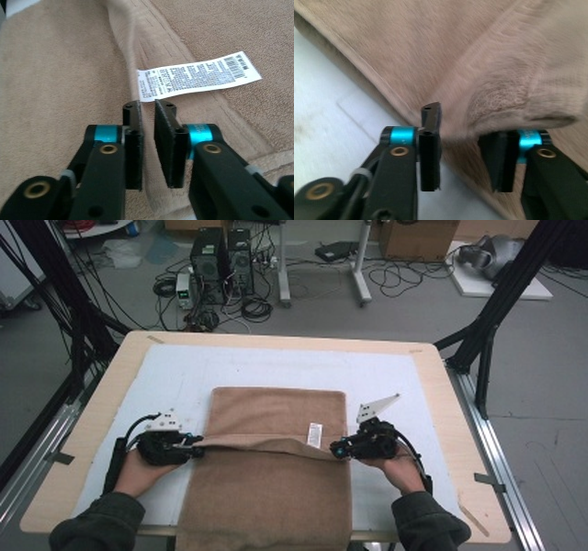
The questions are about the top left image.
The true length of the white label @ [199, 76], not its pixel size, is four inches.
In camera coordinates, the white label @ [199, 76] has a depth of seven inches.
